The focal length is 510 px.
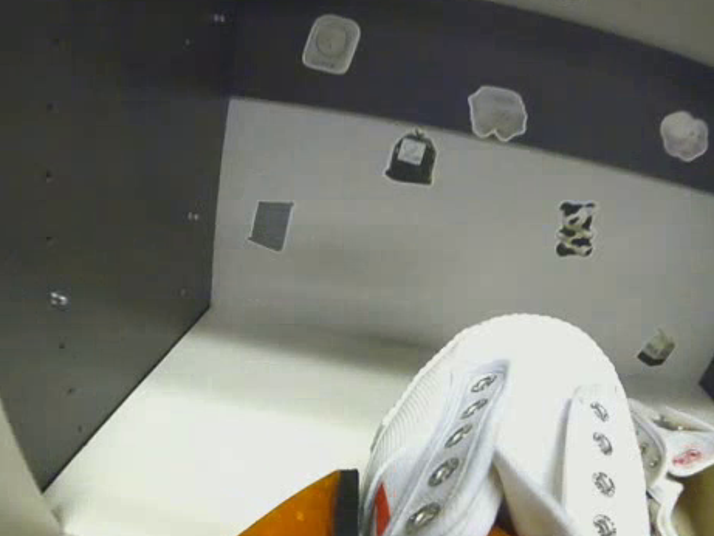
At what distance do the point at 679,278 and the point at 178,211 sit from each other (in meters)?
0.41

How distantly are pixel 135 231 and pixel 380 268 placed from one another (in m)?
0.21

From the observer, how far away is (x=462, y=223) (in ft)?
1.25

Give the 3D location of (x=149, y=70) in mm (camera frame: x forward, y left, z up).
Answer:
(238, 116, 123)

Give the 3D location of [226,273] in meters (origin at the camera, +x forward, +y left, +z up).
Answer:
(0.435, 0.117, -0.006)

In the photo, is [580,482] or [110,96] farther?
[110,96]

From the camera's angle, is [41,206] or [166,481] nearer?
[41,206]

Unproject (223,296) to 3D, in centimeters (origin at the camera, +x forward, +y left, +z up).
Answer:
(44.6, 12.3, -3.1)

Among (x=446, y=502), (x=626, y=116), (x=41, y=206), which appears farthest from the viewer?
(x=626, y=116)

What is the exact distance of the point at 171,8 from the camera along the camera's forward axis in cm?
23.3

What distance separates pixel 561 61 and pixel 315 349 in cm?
32.6

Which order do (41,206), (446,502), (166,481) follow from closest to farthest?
(446,502) < (41,206) < (166,481)

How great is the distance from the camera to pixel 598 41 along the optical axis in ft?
0.98

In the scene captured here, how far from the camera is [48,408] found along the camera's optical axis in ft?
0.67

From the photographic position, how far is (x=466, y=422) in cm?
12.3

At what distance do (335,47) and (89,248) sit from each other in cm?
23.8

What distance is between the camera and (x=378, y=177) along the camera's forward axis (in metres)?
0.38

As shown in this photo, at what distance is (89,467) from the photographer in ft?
0.76

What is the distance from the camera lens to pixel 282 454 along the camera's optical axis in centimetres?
27.9

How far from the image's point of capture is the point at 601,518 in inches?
3.47

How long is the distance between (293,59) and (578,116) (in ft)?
0.73

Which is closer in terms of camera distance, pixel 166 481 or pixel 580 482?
pixel 580 482

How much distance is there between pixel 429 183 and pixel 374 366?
172 millimetres
